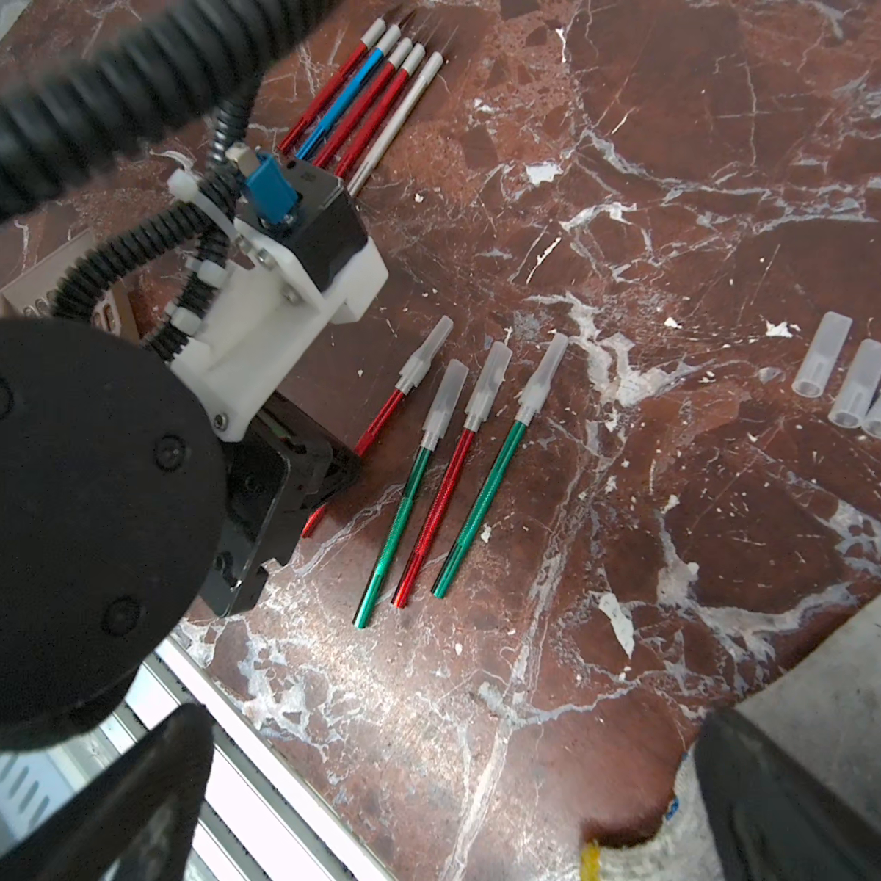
Q: Sighting down the gripper, is the translucent protective cap at (492, 374) within 5 centimeters of that line?
A) No
B) Yes
A: B
Q: how far in front of the tool tip is the translucent protective cap at (492, 374), along the approach
A) 84.5 centimeters
B) 19.4 centimeters
C) 40.5 centimeters
D) 176.1 centimeters
A: B
